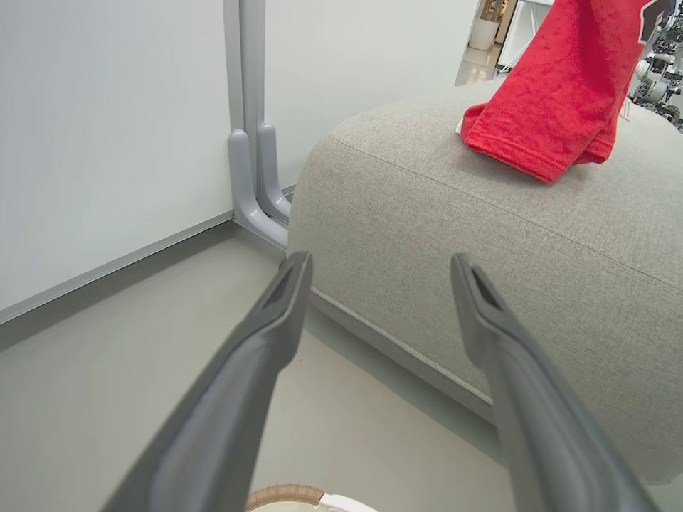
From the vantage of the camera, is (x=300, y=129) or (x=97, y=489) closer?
(x=97, y=489)

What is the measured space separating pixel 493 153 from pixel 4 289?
0.608 meters

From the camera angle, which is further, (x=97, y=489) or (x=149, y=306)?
(x=149, y=306)

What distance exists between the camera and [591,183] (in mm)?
342

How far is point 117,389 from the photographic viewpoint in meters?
0.484

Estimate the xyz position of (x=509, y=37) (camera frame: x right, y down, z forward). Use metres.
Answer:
(1.753, -2.288, 3.371)

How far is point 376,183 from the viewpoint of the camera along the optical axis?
15.41 inches

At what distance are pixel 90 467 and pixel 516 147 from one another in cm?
57.9

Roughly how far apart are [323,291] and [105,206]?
0.332 m

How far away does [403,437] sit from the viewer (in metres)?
0.475

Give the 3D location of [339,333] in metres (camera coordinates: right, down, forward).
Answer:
(-0.002, 0.132, 0.602)

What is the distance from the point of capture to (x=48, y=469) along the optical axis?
402mm

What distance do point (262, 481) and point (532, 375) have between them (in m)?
0.446

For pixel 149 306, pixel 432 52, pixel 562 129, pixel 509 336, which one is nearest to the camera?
pixel 509 336

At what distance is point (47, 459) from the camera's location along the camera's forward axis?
0.410m

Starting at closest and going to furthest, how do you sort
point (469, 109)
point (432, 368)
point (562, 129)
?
point (562, 129) → point (469, 109) → point (432, 368)

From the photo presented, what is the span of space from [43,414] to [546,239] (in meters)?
0.615

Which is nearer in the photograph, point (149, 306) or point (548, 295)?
point (548, 295)

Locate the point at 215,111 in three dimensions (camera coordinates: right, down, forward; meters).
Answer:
(-0.206, -0.239, 0.580)

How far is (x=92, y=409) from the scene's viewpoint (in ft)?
1.508

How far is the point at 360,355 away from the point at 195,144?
0.438 meters

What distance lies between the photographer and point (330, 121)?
2.725ft

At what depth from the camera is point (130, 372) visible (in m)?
0.504
